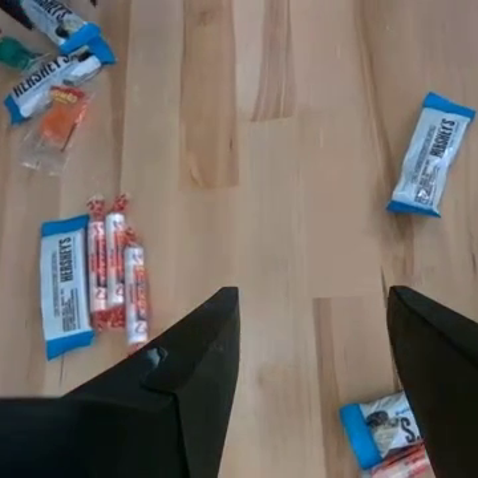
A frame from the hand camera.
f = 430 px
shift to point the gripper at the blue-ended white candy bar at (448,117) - 9.4 centimetres to the right, 3.0 centimetres up
